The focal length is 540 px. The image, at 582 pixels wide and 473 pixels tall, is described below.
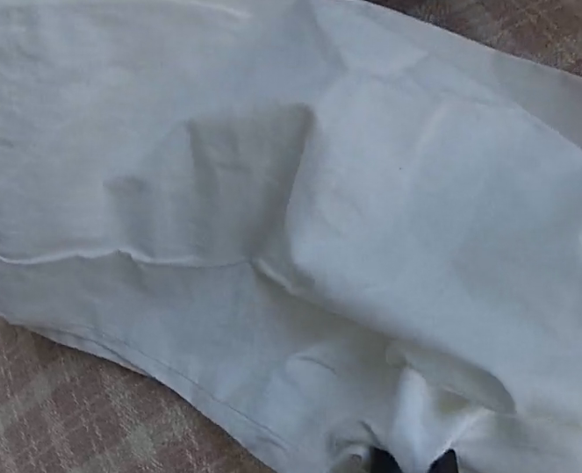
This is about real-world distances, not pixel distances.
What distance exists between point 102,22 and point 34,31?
20 mm

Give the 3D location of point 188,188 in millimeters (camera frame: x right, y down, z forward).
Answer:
(-27, -13, 142)

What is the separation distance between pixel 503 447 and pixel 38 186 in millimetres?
140

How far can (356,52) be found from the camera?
128 mm

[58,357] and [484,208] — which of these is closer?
[484,208]

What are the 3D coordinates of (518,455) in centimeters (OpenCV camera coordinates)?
(4.3, 4.2, 9.1)

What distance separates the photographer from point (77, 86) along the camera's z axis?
0.139 meters

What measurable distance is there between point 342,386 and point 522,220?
0.056 metres

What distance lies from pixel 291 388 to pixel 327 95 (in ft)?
0.235

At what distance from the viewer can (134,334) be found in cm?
16.2

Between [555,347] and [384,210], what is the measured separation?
46 mm

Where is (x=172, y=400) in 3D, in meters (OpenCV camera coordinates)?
(-0.042, 0.054, 0.177)

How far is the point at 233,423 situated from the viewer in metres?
0.142

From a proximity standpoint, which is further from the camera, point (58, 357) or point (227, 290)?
point (58, 357)

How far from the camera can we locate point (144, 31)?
0.136 m

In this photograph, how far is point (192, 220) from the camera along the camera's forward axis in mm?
144

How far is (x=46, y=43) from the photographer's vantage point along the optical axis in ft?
0.438

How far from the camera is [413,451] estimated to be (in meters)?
0.094

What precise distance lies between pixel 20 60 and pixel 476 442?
15.1cm

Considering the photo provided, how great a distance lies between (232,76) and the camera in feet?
0.442

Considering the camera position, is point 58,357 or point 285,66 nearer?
point 285,66
